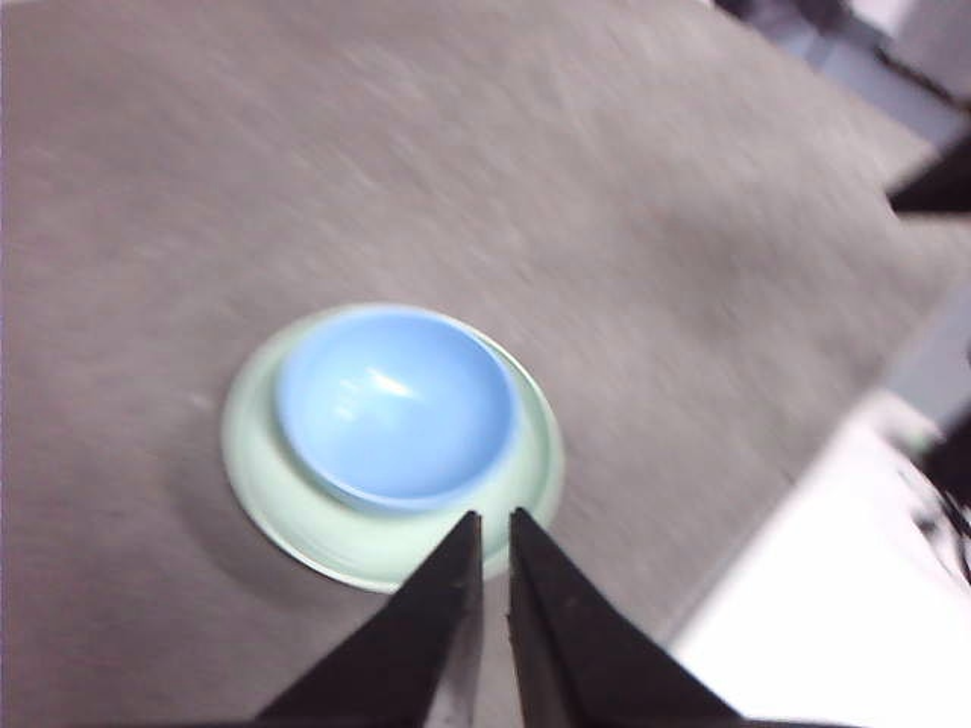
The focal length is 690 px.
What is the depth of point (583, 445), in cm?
48.0
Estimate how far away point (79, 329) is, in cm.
44.7
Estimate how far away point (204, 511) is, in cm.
39.2
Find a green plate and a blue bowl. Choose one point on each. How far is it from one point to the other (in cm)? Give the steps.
Green plate: at (366, 549), depth ≈ 38.5 cm
Blue bowl: at (396, 405), depth ≈ 45.2 cm
Difference across the image ≈ 7.7 cm
Depth difference = 45.2 − 38.5 = 6.7 cm
Straight-line distance = √(difference across the image² + depth difference²) = √(7.7² + 6.7²) = 10.2 cm
